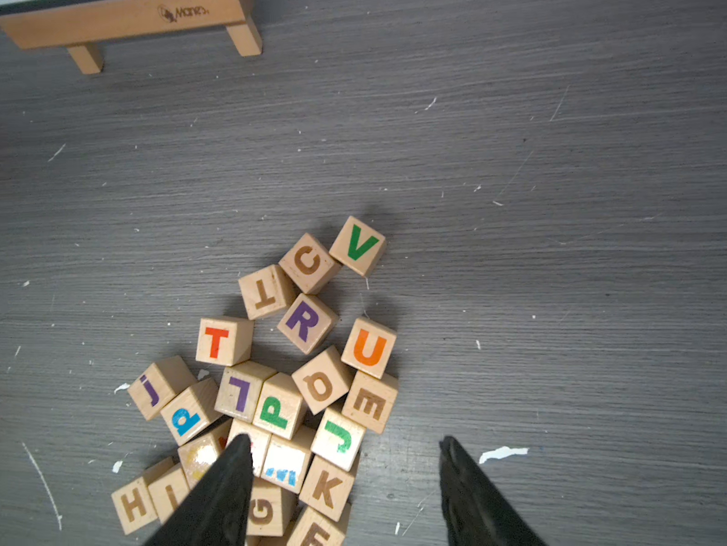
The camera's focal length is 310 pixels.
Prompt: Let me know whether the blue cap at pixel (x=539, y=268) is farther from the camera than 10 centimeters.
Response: no blue cap visible

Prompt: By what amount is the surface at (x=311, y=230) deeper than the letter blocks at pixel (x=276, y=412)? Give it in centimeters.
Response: ~3.7 centimeters

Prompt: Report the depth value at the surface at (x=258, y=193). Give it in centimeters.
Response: ~25.3 centimeters

